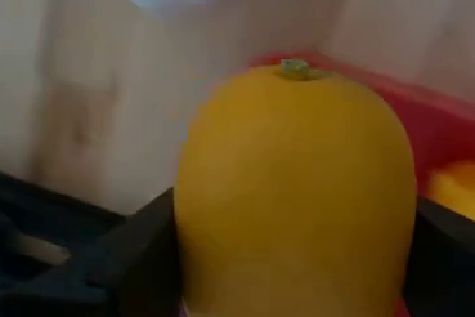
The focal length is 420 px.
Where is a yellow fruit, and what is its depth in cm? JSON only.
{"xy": [296, 184], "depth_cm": 7.4}
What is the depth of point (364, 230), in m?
0.076
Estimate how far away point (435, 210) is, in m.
0.086
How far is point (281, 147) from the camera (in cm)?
7.5
